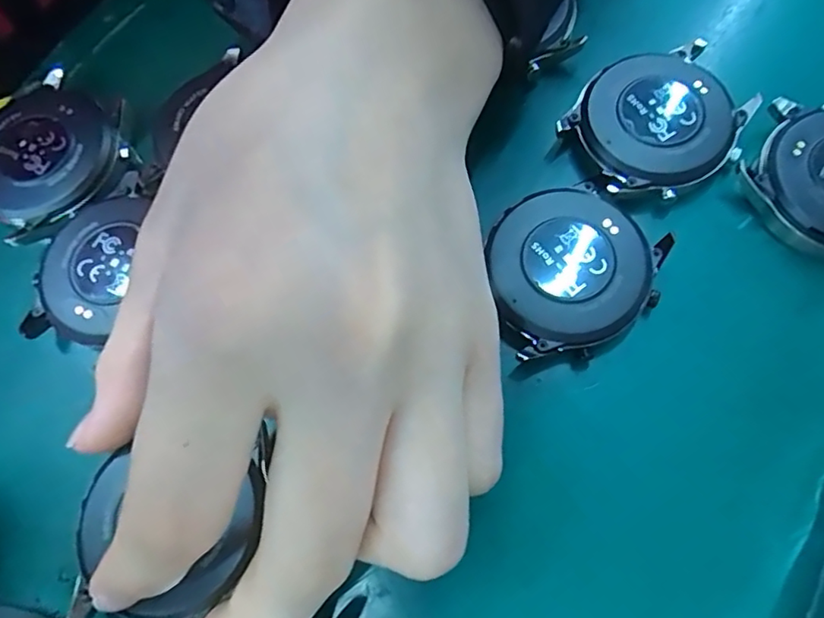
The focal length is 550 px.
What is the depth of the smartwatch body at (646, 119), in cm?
16.2
